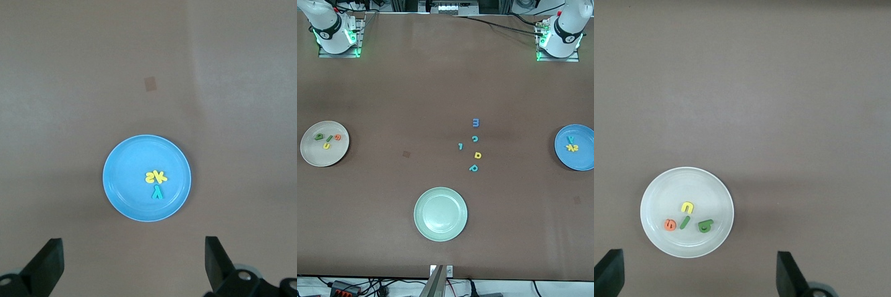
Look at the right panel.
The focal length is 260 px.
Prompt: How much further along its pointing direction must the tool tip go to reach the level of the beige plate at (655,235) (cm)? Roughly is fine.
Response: 39 centimeters

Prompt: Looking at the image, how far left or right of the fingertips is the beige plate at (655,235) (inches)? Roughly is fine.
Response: left: 5 inches

